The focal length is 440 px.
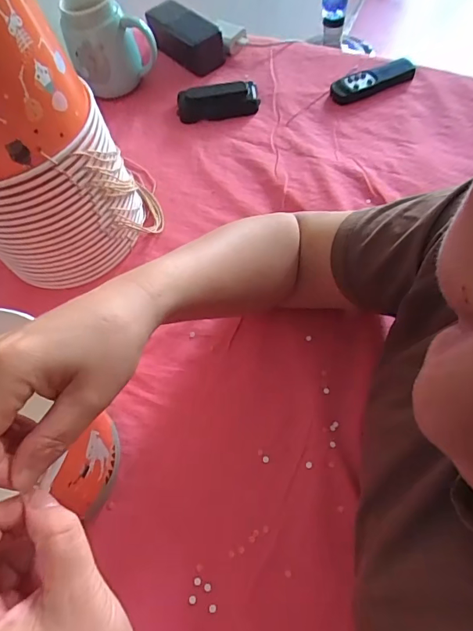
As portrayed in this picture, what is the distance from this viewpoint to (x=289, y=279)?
37.9 cm

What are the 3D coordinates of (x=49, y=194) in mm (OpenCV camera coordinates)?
(-163, -105, 379)

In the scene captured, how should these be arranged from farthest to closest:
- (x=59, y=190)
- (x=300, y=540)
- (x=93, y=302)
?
(x=59, y=190)
(x=300, y=540)
(x=93, y=302)

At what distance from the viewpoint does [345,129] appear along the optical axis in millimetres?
560

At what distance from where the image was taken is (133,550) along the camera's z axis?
348mm

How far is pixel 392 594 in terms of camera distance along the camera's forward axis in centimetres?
24.6

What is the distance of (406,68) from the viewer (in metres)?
0.60

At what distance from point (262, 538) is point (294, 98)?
54.7 cm

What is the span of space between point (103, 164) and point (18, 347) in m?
0.25

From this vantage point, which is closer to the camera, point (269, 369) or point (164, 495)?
point (164, 495)

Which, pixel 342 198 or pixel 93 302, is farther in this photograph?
pixel 342 198

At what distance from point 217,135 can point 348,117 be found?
0.17 m

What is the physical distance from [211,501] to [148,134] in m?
0.46

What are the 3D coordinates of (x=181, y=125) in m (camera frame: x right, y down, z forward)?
(-0.075, -0.258, 0.593)

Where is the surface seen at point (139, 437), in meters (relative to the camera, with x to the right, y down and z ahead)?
(-0.087, 0.110, 0.392)

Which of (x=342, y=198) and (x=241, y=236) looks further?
(x=342, y=198)

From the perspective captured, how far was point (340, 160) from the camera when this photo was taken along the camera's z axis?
20.73 inches

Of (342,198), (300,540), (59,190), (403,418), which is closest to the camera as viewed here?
(403,418)

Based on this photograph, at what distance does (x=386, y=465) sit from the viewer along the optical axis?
0.991 feet

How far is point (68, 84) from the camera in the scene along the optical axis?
358 millimetres

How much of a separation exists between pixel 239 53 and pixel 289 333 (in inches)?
19.02

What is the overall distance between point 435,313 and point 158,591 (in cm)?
28.8

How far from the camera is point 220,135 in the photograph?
22.21 inches
